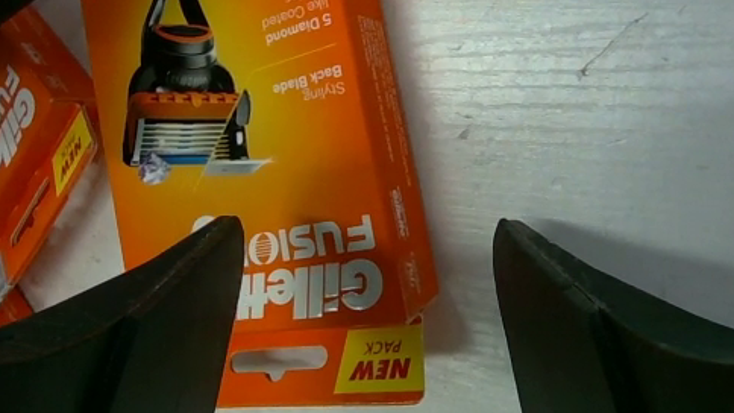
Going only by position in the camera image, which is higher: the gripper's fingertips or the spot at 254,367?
The gripper's fingertips
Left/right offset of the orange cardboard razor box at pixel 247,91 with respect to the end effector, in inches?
Left by 1.3 in
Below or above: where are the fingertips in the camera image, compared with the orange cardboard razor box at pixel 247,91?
Below
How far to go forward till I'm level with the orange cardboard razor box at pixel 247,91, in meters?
0.042 m
